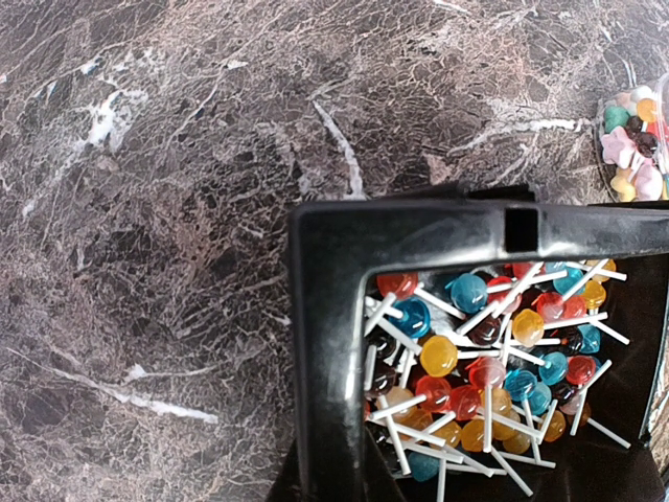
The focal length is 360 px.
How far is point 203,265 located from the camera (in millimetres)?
141

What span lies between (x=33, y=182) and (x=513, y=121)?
23.9cm

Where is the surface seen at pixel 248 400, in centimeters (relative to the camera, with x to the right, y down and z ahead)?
(-3.3, 6.4, 14.4)

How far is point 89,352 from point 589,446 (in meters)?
0.237

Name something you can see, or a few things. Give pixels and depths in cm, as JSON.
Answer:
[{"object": "tray wall", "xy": [328, 314], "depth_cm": 4.7}]

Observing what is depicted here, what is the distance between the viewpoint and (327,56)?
0.146 meters

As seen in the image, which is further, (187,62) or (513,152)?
(513,152)

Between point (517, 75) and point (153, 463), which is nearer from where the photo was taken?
point (153, 463)

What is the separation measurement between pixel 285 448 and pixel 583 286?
0.153 metres

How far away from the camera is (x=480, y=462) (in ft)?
0.398

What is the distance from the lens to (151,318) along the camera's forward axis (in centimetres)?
13.8

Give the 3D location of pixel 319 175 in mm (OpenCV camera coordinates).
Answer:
(-3, -32, 147)

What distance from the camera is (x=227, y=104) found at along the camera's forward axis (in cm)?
14.1

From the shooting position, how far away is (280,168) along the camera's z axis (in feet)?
0.475

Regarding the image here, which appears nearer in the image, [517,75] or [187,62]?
[187,62]

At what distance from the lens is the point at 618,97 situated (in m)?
0.167

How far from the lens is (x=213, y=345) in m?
0.142

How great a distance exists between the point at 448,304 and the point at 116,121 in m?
0.158
